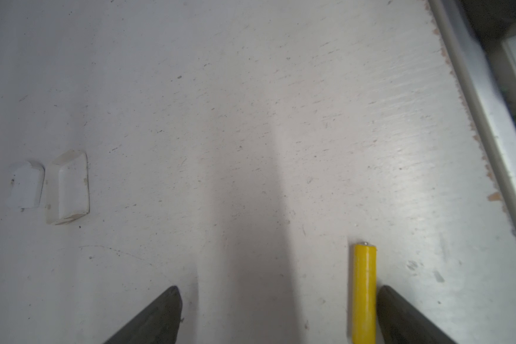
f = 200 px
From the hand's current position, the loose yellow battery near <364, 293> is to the right.
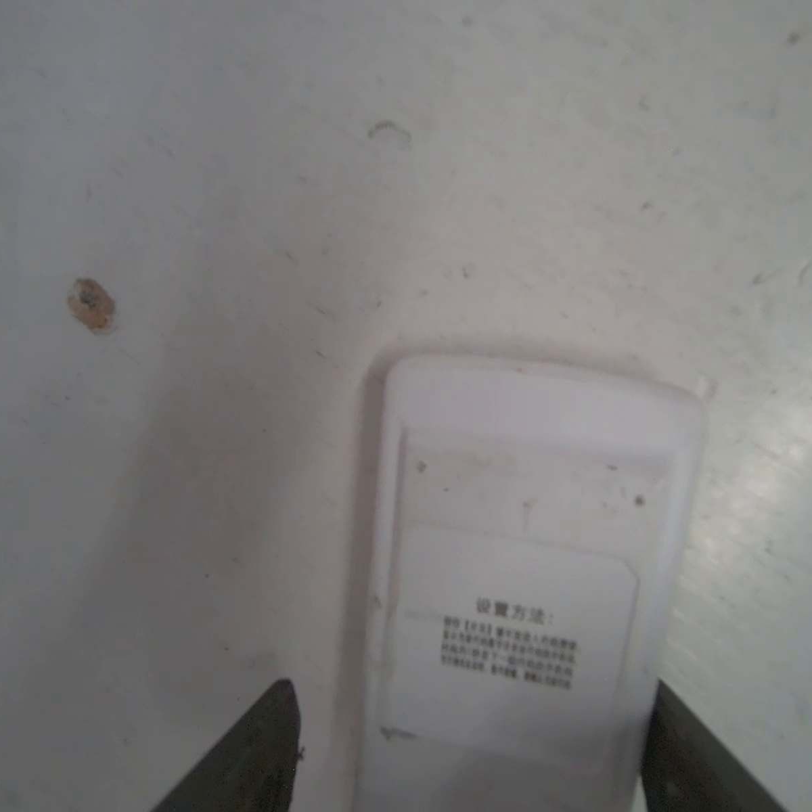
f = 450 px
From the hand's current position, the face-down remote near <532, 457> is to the right.
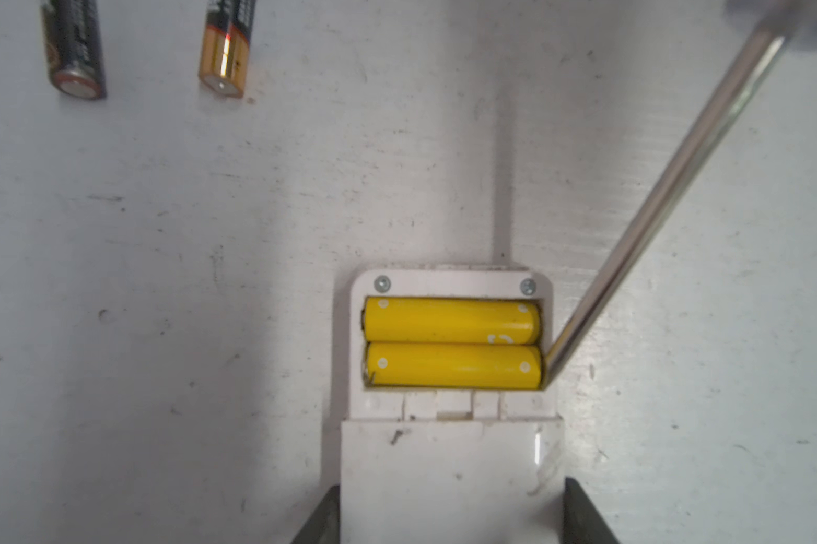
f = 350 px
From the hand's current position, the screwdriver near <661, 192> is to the right.
